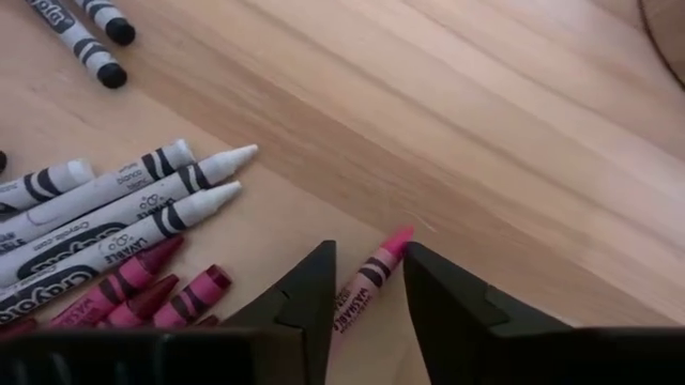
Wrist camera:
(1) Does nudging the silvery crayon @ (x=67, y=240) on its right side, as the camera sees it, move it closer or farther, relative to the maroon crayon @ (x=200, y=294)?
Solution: Farther.
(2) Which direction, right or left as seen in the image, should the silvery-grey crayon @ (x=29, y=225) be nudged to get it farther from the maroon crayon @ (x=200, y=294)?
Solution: Left.
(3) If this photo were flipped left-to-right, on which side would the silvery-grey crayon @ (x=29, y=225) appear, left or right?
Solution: Right.
